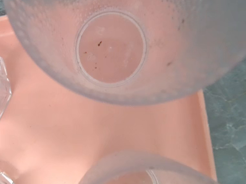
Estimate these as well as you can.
<question>Estimate depth: pixel column 89, row 43. Report lengths in inches.</question>
<answer>Around 6.2 inches</answer>
<question>Please tell me the depth of pixel column 122, row 142 as seen from the camera. Report lengths in inches.</question>
<answer>Around 6.2 inches</answer>
<question>distance from camera to pixel column 228, row 172 (inches)?</question>
<answer>Around 6.7 inches</answer>
<question>How much is the distance from pixel column 23, row 137 to pixel column 201, row 153 (inches)?</question>
<answer>Around 4.9 inches</answer>
<question>Range to pixel column 23, row 137 (inches)?</question>
<answer>Around 5.9 inches</answer>
<question>Tell me the distance between the camera and pixel column 201, row 153. Report lengths in inches.</question>
<answer>Around 6.3 inches</answer>
<question>Distance of pixel column 200, row 155 from the lens (inches)?</question>
<answer>Around 6.3 inches</answer>
<question>i need the depth for pixel column 216, row 84
Report lengths in inches.</question>
<answer>Around 6.8 inches</answer>
